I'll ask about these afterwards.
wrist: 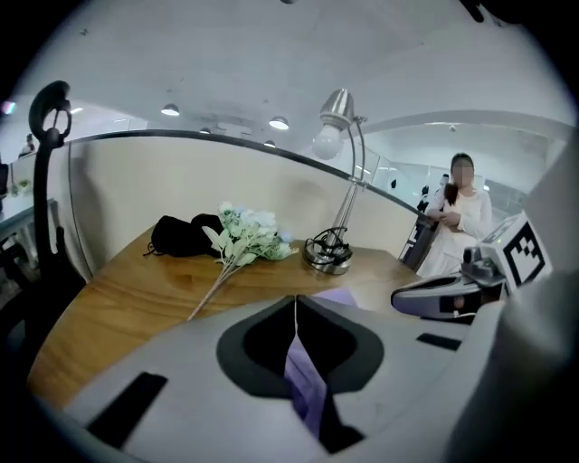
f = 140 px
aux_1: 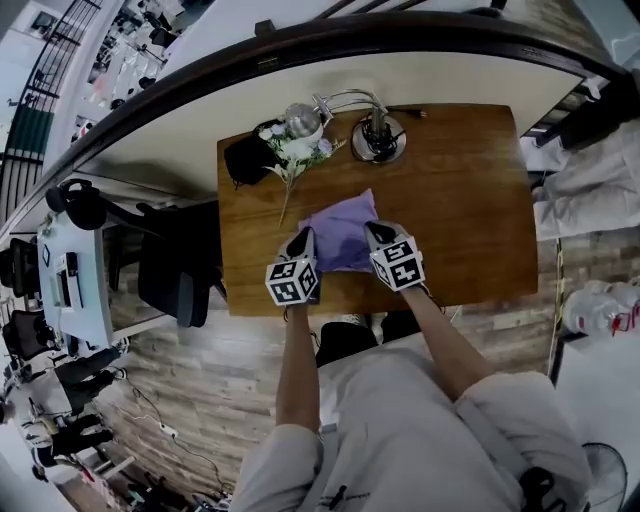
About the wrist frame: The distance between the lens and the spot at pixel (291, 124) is 348.9 cm.
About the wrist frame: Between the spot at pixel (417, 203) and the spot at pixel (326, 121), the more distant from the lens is the spot at pixel (417, 203).
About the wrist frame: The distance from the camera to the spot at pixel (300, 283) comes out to 28.7 cm.
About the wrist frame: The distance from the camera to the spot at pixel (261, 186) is 39.1 cm.
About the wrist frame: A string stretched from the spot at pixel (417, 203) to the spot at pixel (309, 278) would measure 360.3 cm.
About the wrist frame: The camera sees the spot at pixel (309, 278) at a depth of 30.8 cm.
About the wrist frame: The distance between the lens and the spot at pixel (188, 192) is 33.7 cm.
